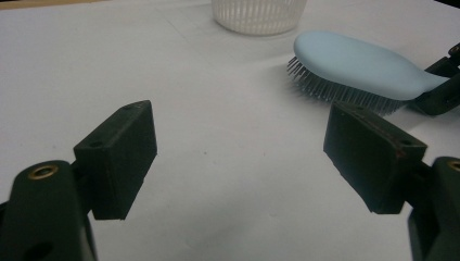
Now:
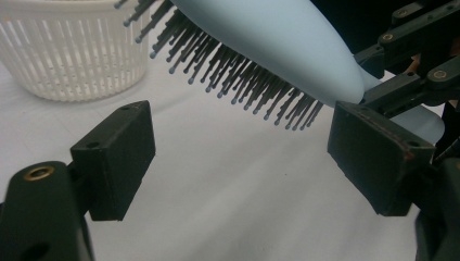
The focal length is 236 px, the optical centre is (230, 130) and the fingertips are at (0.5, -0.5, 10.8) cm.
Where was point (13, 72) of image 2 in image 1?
[214, 12]
